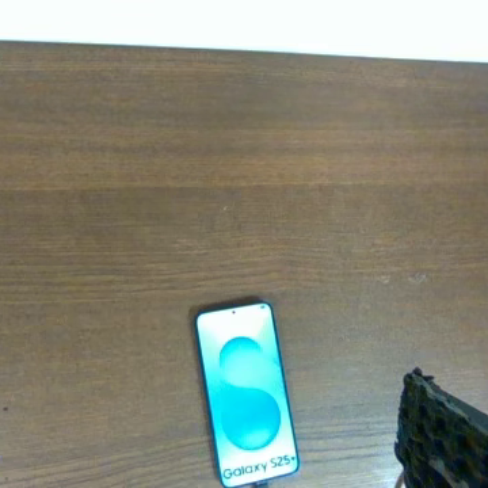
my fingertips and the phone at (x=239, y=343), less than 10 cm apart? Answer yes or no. no
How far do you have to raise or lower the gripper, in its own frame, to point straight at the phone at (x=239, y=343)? 19.0 cm down
